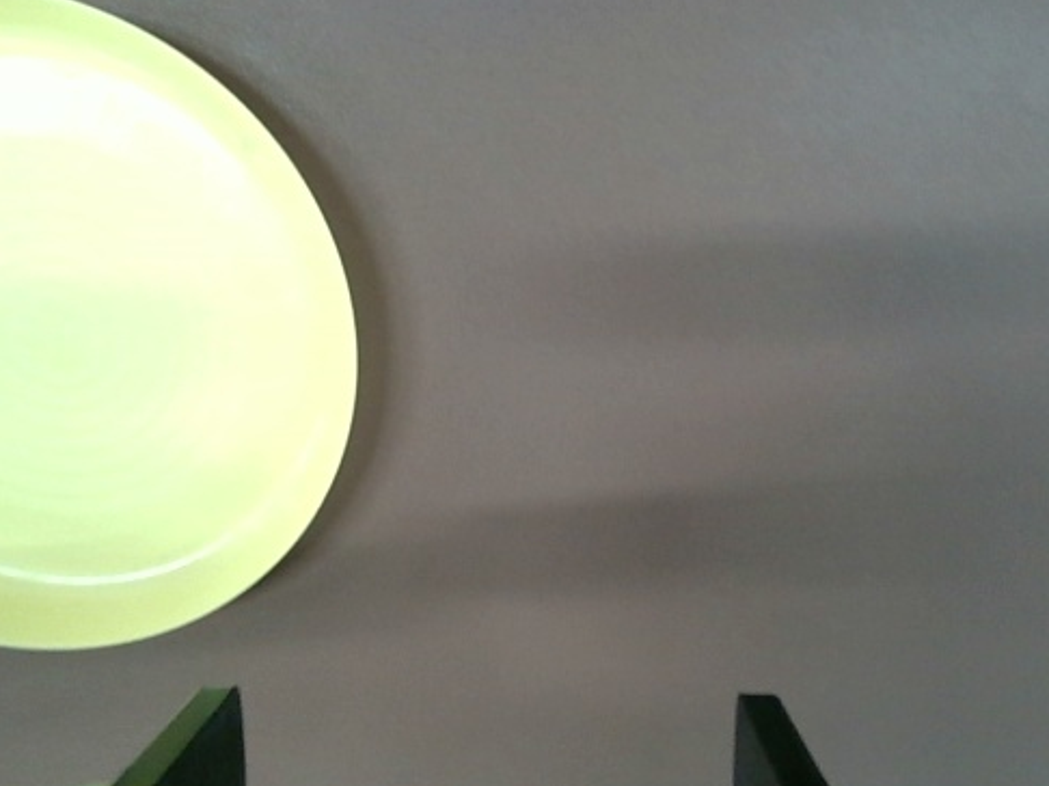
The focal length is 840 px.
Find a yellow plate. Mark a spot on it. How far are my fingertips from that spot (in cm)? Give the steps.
Where the fingertips would meet: pixel (498, 711), depth ≈ 16.4 cm
Yellow plate: pixel (109, 333), depth ≈ 24.6 cm
Ahead = object depth − fingertip depth = 24.6 − 16.4 = 8.2 cm
Right of the fingertips ≈ -12.1 cm
Down from the fingertips ≈ -8.2 cm
Distance = √(ahead² + right² + down²) = √(8.2² + (-12.1)² + (-8.2)²) = 16.8 cm
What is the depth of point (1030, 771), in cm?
31.1
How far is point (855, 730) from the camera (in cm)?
30.1
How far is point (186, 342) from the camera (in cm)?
24.7
